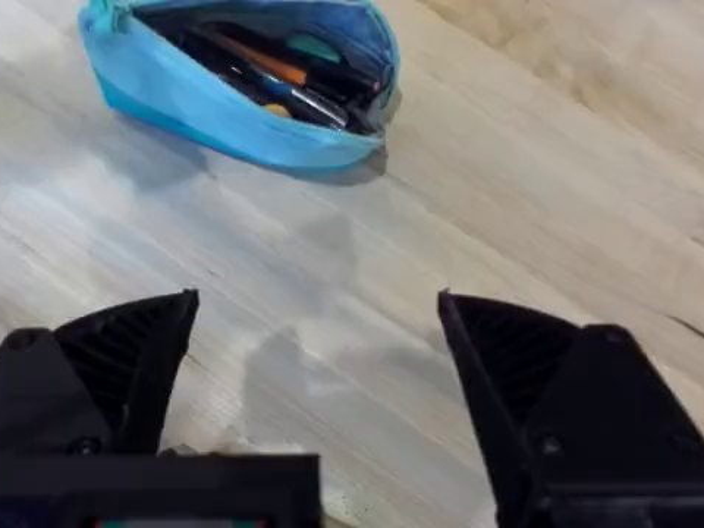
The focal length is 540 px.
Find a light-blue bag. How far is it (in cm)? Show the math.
Pixel: (162, 88)
Opposite edges: (100, 85), (395, 85)
Apparent size = 395 - 100 = 295 px
Physical size ≈ 22.0 cm
Depth = focal length × physical size / apparent size = 540 × 22.0 / 295 = 40.3 cm
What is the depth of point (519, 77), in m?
0.43
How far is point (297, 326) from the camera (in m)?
0.41
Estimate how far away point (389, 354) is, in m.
0.41
